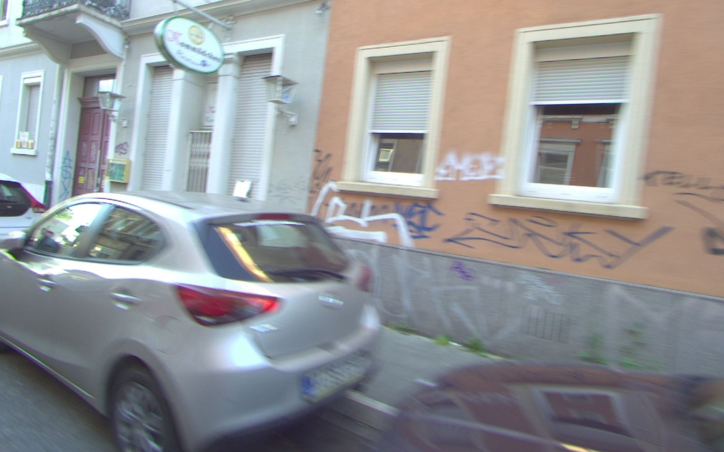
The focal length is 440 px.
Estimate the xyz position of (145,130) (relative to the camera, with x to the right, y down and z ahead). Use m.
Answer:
(-4.47, -1.90, 9.33)

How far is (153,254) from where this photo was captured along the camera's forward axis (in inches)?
125

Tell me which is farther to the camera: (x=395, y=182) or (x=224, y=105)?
(x=224, y=105)

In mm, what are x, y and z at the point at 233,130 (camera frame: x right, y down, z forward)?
(-2244, -1621, 7859)

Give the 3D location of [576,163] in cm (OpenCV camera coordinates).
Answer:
(441, -124, 884)

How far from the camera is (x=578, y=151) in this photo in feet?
28.9

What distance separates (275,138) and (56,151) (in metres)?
7.24

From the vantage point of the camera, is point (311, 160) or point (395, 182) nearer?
point (395, 182)

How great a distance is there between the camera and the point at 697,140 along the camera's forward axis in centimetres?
401

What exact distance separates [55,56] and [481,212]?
10.9m

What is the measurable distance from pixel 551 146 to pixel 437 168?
3.56 m

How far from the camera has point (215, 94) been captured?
8.65m

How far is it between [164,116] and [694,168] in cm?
882

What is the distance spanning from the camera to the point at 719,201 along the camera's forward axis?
3.92 m

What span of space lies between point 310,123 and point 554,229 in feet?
12.4

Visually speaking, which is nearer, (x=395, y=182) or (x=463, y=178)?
(x=463, y=178)

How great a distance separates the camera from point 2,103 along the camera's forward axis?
1304 centimetres

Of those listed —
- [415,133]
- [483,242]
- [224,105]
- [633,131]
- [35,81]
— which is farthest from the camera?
[35,81]

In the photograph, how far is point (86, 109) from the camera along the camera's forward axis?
11095mm

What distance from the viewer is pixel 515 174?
4.97 meters

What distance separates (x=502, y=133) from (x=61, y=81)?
11092 mm

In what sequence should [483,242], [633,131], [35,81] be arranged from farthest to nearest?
[35,81] > [483,242] > [633,131]

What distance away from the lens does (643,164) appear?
14.0 feet
